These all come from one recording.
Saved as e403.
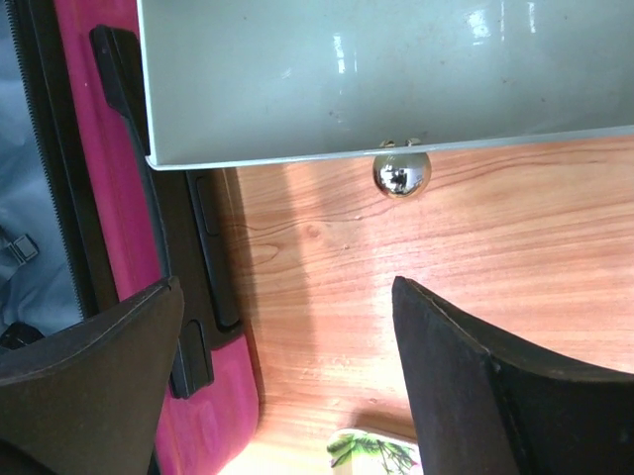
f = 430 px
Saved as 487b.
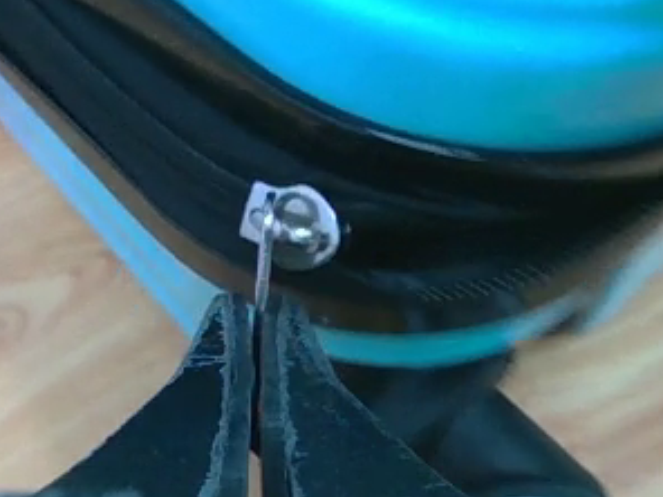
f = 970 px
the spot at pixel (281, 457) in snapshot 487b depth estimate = 3 inches.
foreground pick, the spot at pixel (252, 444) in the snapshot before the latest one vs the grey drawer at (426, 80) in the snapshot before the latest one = The grey drawer at (426, 80) in the snapshot before the latest one.
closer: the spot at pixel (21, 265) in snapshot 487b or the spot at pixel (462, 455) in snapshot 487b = The spot at pixel (462, 455) in snapshot 487b.
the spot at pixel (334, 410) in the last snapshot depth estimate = 4 inches.
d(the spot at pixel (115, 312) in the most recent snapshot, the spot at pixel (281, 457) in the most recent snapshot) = 7 inches.
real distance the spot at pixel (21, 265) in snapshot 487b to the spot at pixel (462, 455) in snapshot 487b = 5 inches.
